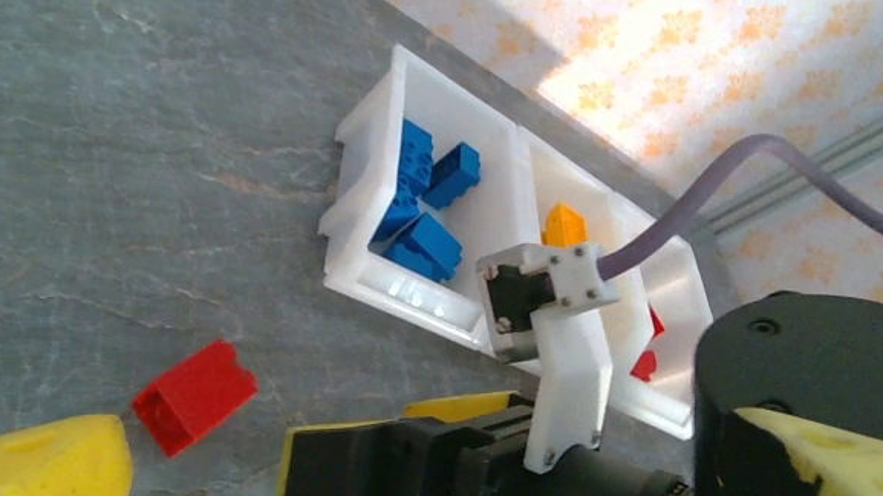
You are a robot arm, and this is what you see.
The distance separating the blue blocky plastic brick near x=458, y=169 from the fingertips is 37.0cm.
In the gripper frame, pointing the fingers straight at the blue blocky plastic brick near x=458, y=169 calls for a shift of 2.8cm right and 9.1cm down.
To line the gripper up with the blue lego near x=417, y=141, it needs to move 0.3cm left.
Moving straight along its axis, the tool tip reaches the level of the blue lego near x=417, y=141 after 36.6cm.
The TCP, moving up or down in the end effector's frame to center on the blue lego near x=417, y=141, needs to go 7.3cm down.
